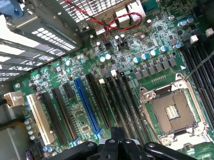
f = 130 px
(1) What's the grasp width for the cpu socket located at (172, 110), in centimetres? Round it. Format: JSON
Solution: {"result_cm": 8}
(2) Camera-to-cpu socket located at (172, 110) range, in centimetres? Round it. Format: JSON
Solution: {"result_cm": 20}
